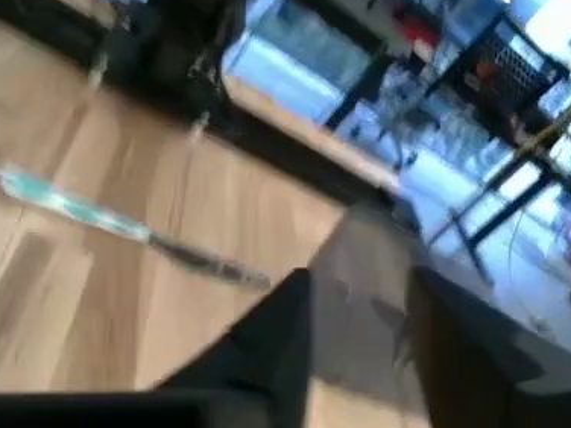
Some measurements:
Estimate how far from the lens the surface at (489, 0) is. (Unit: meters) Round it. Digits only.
3.37
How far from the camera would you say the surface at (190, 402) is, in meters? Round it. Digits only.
0.04
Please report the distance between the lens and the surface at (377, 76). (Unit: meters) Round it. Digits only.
2.50
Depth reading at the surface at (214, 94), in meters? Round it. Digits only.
0.54
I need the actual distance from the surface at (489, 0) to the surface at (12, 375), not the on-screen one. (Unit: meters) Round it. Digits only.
3.84
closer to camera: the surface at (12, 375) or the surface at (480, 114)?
surface at (12, 375)
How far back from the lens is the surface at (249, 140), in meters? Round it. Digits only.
0.56
